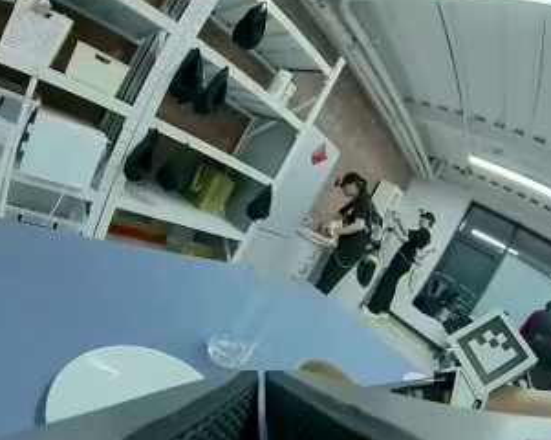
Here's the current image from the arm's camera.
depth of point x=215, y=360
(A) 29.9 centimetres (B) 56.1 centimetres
(A)
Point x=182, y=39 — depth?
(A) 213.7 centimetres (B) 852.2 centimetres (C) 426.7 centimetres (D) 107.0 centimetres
(D)
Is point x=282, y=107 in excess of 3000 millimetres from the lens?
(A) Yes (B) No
(B)
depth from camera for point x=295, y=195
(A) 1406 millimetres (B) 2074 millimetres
(B)
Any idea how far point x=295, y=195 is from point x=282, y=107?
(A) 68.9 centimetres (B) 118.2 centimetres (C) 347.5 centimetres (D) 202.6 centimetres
(A)
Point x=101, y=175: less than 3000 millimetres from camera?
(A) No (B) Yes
(B)
